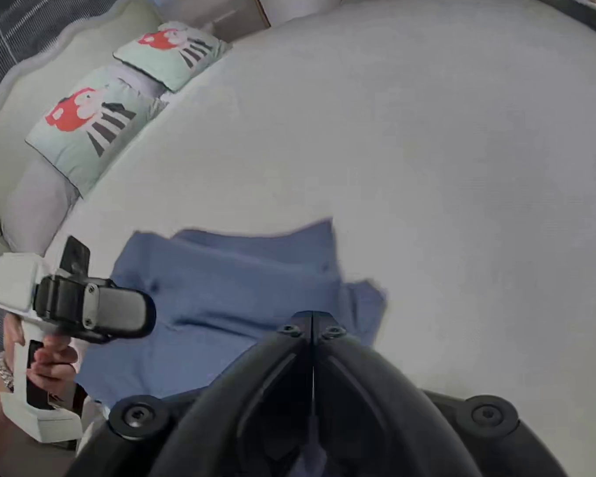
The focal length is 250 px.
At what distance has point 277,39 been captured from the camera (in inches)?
27.16

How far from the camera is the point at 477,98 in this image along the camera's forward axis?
0.200m

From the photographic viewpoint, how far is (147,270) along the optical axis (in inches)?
9.96

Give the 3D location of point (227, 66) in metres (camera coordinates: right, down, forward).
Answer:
(-0.252, -0.569, 0.689)

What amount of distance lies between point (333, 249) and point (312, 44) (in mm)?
577

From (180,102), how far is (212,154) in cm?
49.5

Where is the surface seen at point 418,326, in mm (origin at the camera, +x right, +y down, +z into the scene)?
(70, 54, 132)

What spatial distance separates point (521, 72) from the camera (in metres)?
0.192

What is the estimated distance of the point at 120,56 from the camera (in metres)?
0.703

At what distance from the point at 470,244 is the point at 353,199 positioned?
99 mm

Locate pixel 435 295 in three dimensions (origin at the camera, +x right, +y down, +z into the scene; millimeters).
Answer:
(83, 37, 136)

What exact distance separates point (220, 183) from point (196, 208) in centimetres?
4.2

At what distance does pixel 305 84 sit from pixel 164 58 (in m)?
0.843

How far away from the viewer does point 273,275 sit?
0.620 feet

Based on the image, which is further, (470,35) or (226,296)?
(470,35)

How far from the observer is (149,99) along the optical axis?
0.661m

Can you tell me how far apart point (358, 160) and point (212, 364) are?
213mm

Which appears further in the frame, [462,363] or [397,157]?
[397,157]

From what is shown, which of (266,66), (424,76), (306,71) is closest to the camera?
(424,76)

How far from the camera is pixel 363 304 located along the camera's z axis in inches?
6.06

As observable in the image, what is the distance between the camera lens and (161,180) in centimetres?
37.2

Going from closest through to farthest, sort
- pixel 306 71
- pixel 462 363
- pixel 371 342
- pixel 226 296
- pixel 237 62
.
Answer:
pixel 462 363
pixel 371 342
pixel 226 296
pixel 306 71
pixel 237 62

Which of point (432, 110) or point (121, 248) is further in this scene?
point (121, 248)
